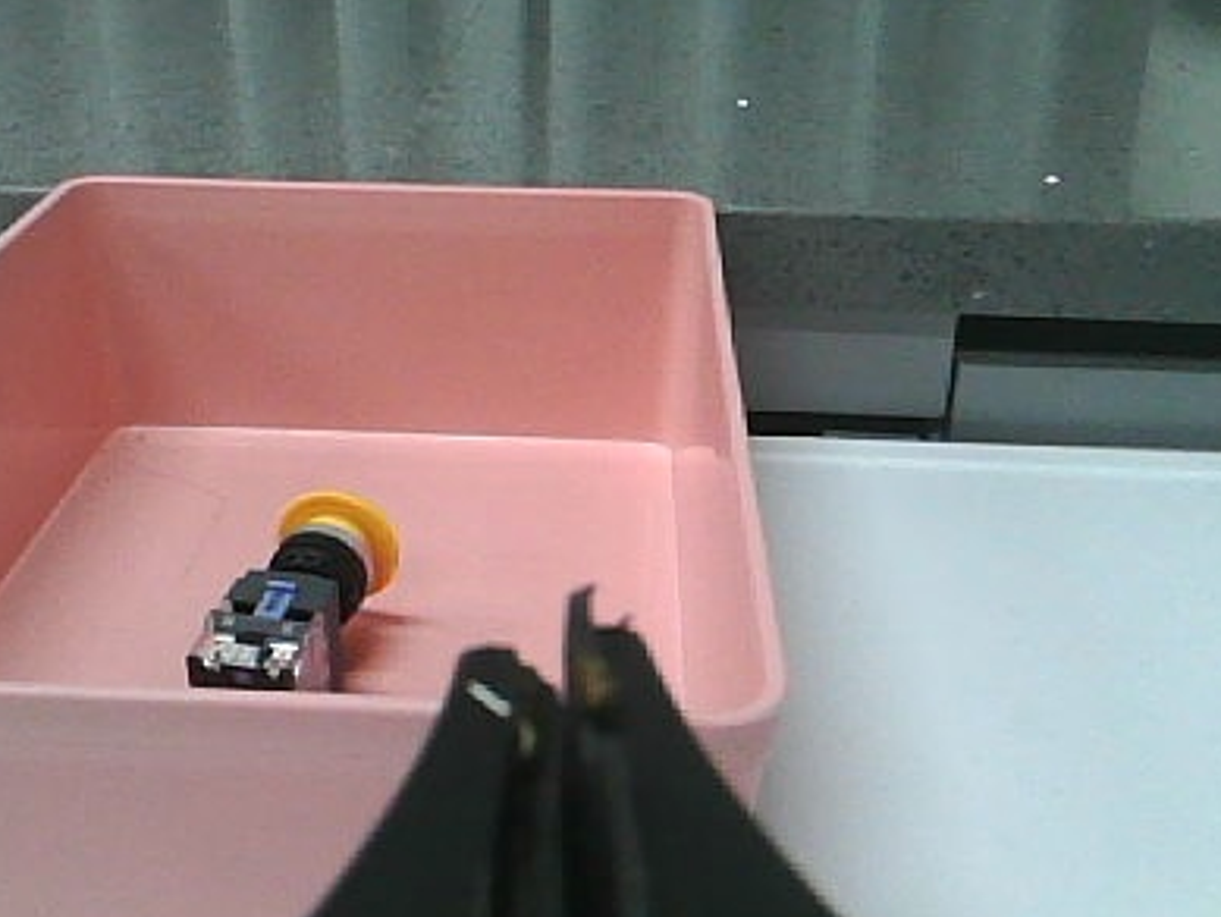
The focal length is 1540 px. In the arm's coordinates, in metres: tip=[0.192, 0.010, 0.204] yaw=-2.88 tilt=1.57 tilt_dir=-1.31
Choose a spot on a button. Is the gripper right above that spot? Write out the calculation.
Button: pixel (293, 595)
Spot straight below the gripper: below the picture
Gap right in the picture ~ -0.072 m
Gap up in the picture ~ 0.274 m
Picture right, in the arm's axes = (cos(yaw), sin(yaw)) = (cos(-2.88), sin(-2.88)) = (-0.966, -0.259)
Picture up, in the arm's axes = (-sin(yaw), cos(yaw)) = (0.259, -0.966)
Move = gap right * picture right + gap up * picture up = -0.072 * (-0.966, -0.259) + 0.274 * (0.259, -0.966) = (0.141, -0.246) m
New position = tip + move = (0.192, 0.010) + (0.141, -0.246) = (0.333, -0.236) m
Distance to move = sqrt(0.141**2 + (-0.246)**2) = 0.284 m
Lined up (within 0.02 m)? 0.284 >= 0.02, so no
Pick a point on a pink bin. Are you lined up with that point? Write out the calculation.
Pink bin: pixel (158, 874)
Spot straight below the gripper: below the picture
Gap right in the picture ~ -0.078 m
Gap up in the picture ~ 0.146 m
Picture right, in the arm's axes = (cos(yaw), sin(yaw)) = (cos(-2.88), sin(-2.88)) = (-0.966, -0.259)
Picture up, in the arm's axes = (-sin(yaw), cos(yaw)) = (0.259, -0.966)
Move = gap right * picture right + gap up * picture up = -0.078 * (-0.966, -0.259) + 0.146 * (0.259, -0.966) = (0.113, -0.121) m
New position = tip + move = (0.192, 0.010) + (0.113, -0.121) = (0.305, -0.111) m
Distance to move = sqrt(0.113**2 + (-0.121)**2) = 0.166 m
Lined up (within 0.02 m)? 0.166 >= 0.02, so no
